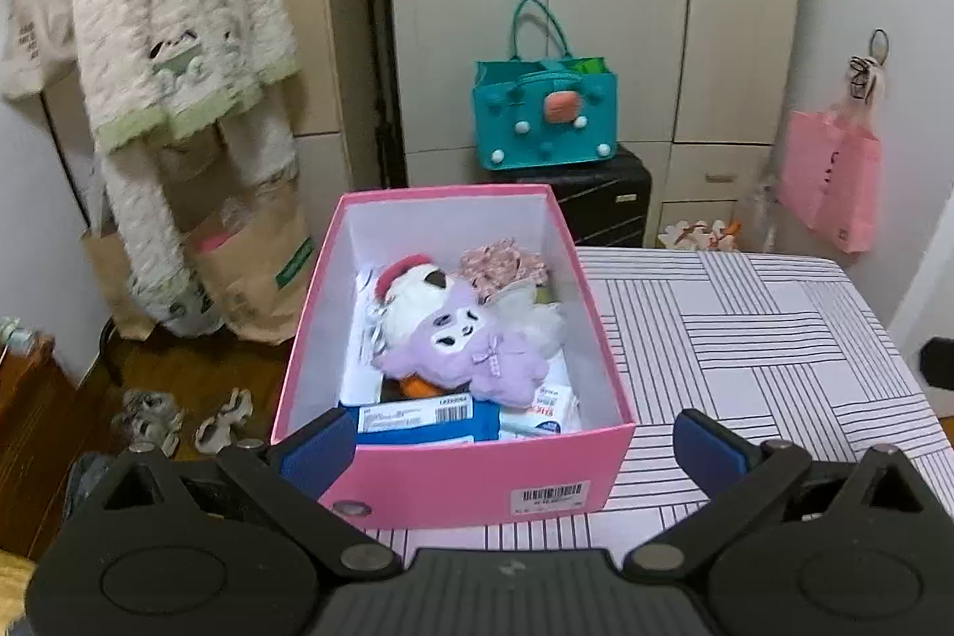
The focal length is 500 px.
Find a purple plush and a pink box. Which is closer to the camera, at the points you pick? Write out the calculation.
Purple plush: pixel (457, 344), depth ~ 34.6 cm
Pink box: pixel (409, 485), depth ~ 26.4 cm
Compare the depths: 26.4 < 34.6
Answer: pink box
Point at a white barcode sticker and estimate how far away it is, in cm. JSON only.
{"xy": [556, 497], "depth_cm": 29.1}
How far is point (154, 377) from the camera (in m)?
1.184
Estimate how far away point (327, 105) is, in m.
1.129
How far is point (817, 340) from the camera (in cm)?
45.0
